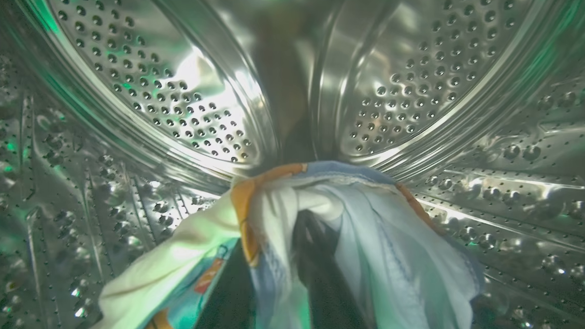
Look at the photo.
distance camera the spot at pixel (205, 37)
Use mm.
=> About 245 mm.
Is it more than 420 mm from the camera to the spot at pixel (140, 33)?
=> no
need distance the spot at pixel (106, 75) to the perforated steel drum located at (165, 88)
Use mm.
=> Around 59 mm.
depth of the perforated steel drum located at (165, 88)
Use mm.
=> 271 mm or so.
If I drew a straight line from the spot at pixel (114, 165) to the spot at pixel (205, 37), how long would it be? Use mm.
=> Roughly 166 mm.
